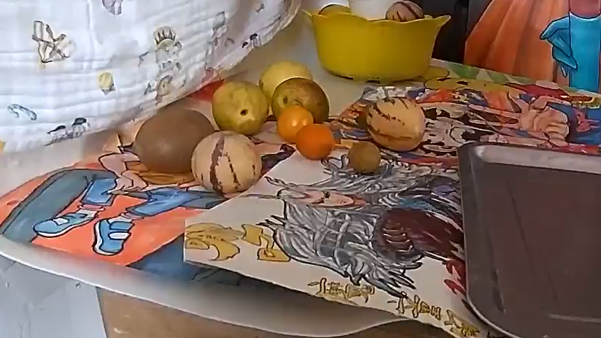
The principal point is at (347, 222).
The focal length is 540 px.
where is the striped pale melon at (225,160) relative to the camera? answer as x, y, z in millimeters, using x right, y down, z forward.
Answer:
[-82, -52, 363]
